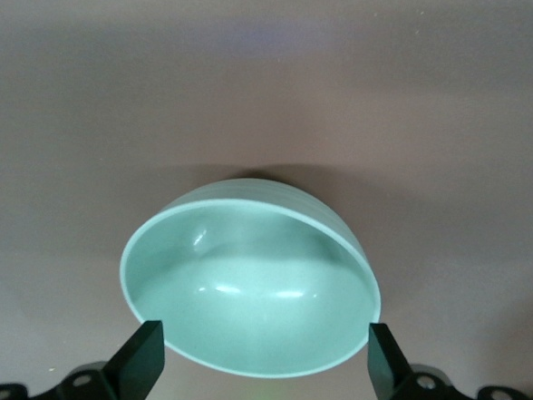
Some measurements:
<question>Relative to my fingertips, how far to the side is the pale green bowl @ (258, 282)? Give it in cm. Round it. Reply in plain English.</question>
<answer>Roughly 1 centimeter to the left for the pale green bowl.</answer>
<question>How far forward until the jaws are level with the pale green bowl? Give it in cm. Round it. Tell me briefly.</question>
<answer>Around 7 centimeters to go.</answer>
